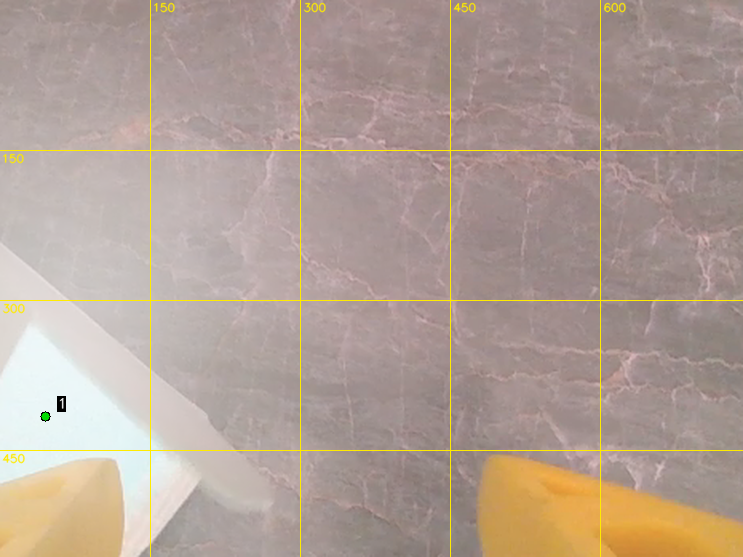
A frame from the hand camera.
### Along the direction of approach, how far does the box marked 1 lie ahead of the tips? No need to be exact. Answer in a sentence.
It's 95 millimetres.

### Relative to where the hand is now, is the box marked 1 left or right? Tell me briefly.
From what I can see, left.

